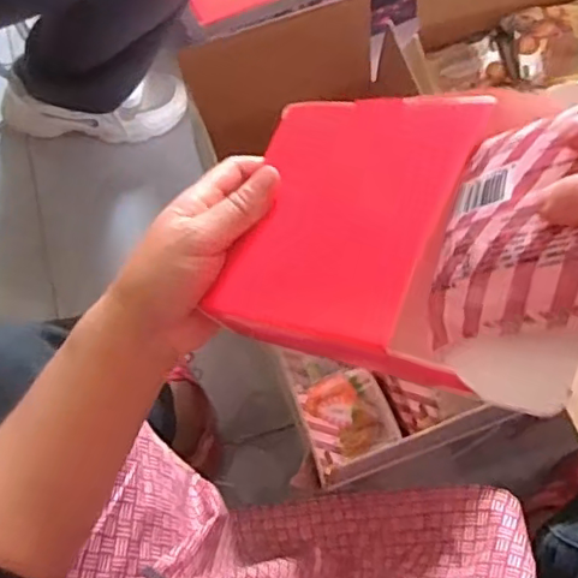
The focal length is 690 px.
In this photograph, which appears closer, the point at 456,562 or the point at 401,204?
the point at 401,204

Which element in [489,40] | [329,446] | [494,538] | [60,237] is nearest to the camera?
[494,538]

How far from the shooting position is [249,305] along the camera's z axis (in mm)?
360

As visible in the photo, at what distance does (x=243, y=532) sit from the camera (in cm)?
63.8

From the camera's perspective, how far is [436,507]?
0.593 meters

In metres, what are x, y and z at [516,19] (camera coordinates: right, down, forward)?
(0.258, -0.308, 0.803)

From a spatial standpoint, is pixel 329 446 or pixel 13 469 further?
pixel 329 446

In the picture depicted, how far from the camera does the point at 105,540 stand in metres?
0.447

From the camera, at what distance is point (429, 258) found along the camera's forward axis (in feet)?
0.962

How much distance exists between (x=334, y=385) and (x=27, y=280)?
47.5 cm

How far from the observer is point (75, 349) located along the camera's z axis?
0.356 meters

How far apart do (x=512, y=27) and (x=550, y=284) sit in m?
0.647

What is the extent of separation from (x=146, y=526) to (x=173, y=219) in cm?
23.5

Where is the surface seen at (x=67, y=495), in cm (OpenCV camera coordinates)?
(-11.5, 10.7, 35.4)

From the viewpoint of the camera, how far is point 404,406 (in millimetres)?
700

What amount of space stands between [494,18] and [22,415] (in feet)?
2.283

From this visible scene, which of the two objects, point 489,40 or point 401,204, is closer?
point 401,204

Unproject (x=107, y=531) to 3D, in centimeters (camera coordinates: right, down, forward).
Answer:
(-12.0, 15.9, 44.9)

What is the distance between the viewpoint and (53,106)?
885mm

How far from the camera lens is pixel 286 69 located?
27.72 inches

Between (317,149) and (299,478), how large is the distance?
0.310 metres

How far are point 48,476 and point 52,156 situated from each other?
67.6cm

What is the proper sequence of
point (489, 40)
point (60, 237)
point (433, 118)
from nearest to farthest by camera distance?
point (433, 118) < point (489, 40) < point (60, 237)
